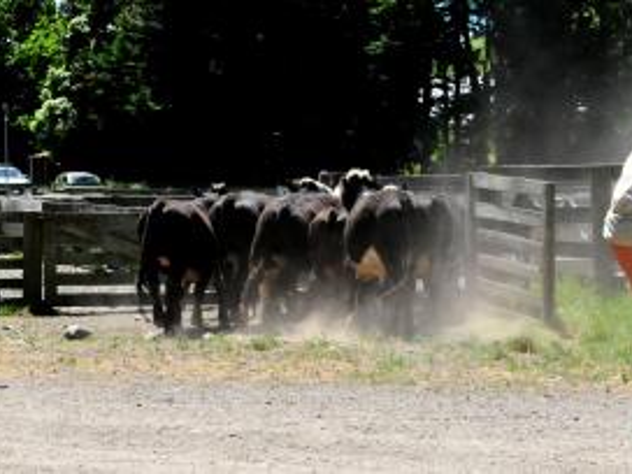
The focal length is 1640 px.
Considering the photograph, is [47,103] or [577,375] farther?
[47,103]

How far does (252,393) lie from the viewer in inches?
398

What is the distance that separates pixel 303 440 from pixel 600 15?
46674 mm

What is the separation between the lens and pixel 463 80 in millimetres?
56675

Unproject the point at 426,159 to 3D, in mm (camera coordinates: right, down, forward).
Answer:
(3397, -2397, 50546)

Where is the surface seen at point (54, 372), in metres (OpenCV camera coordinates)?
(-1.83, 0.95, 11.46)

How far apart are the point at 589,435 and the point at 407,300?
222 inches

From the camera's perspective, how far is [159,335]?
14280 millimetres

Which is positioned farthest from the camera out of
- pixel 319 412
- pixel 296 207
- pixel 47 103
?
pixel 47 103

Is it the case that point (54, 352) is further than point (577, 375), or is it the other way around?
point (54, 352)

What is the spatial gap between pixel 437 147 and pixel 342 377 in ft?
140

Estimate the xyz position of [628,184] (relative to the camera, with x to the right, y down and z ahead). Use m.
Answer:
(0.95, -0.16, 5.01)

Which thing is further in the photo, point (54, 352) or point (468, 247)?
point (468, 247)

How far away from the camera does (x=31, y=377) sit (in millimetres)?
11237

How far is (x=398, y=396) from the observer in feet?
32.7

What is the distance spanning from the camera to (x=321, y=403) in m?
9.65

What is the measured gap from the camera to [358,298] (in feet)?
47.8

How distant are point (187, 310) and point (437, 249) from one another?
4.27 m

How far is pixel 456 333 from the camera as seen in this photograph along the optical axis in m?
14.5

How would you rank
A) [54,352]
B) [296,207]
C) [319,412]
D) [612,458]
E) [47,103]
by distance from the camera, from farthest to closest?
[47,103] → [296,207] → [54,352] → [319,412] → [612,458]

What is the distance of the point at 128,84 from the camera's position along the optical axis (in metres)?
48.0

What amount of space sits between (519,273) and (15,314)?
546 cm

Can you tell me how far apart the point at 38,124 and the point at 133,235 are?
45089 millimetres
